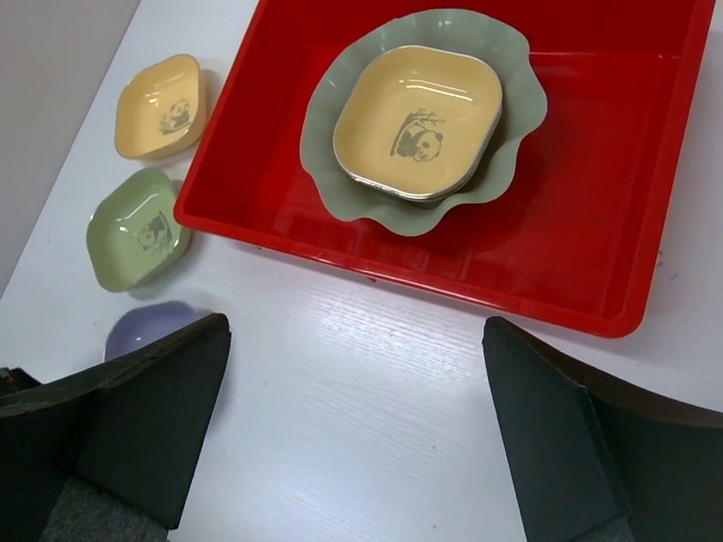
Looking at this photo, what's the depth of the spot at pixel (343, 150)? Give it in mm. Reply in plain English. Looking through the camera, the spot at pixel (343, 150) is about 432 millimetres away.
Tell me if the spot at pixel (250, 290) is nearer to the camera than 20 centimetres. no
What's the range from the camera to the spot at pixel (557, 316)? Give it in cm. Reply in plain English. The range from the camera to the spot at pixel (557, 316) is 30.3 centimetres.
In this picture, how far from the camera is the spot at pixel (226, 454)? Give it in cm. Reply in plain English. The range from the camera to the spot at pixel (226, 454) is 45.4 centimetres.
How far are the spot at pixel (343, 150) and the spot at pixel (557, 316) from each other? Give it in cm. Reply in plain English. The spot at pixel (343, 150) and the spot at pixel (557, 316) sit about 24.9 centimetres from each other.
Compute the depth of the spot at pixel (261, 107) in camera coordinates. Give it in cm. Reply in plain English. The distance between the lens and the spot at pixel (261, 107) is 51.7 centimetres.
